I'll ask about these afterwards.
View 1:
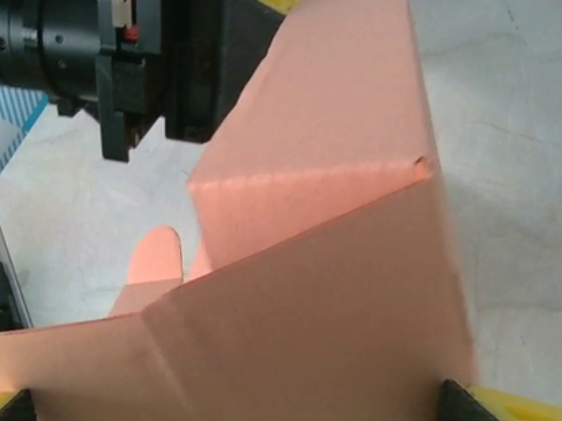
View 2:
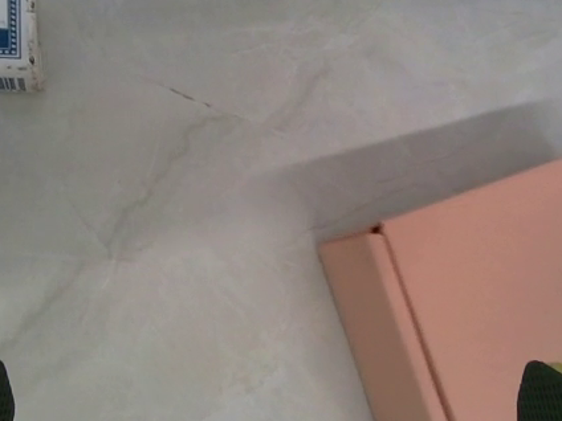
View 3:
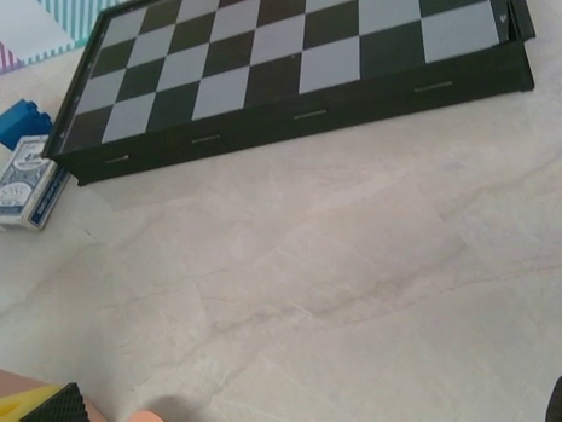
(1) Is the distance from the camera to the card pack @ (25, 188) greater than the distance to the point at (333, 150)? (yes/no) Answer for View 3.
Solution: yes
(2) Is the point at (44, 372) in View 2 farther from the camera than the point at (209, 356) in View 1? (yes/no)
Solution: yes
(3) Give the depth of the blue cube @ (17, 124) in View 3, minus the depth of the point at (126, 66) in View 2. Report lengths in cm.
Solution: 25.6 centimetres
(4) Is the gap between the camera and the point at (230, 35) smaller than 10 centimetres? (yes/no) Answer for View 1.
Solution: no
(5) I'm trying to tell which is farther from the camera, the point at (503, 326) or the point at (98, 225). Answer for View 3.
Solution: the point at (98, 225)
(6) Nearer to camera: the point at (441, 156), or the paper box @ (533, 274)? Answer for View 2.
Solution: the paper box @ (533, 274)
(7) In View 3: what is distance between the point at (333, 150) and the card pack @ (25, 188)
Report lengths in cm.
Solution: 26.8 centimetres
